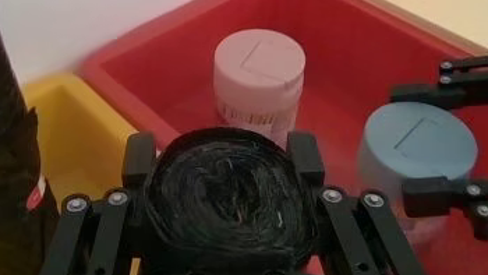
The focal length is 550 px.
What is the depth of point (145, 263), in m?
0.14
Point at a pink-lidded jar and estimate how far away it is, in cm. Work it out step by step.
Position in the image: (260, 63)
Endpoints: (214, 73), (300, 93)
Size in pixels = sqrt((300 - 214)^2 + (93 - 73)^2) = 88 px
Actual size ≈ 4.6 cm
Depth = focal length * actual size / size in pixels = 550 * 4.6 / 88 = 28.8 cm
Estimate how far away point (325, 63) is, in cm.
39.2
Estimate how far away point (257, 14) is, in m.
0.39
